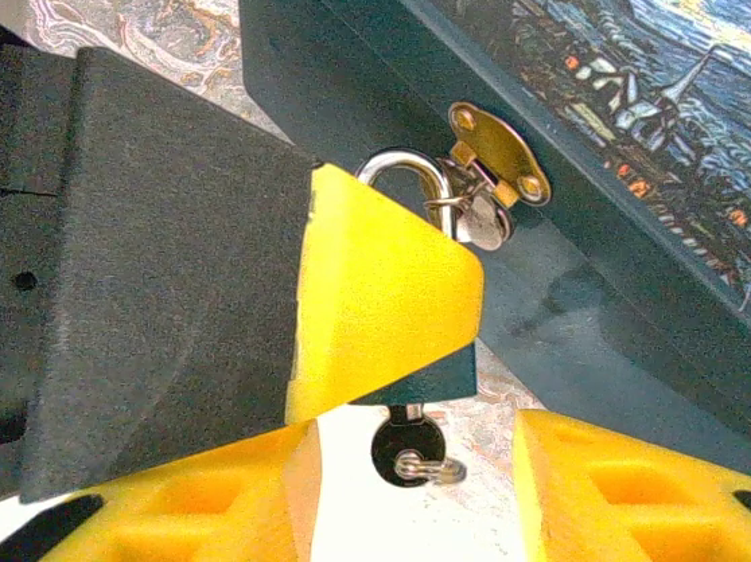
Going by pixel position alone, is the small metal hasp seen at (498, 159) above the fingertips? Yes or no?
yes
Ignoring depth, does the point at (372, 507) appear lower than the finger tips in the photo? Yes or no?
yes
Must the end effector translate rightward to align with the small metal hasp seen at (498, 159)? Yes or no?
yes
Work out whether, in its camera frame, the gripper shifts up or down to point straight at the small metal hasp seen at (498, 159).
up
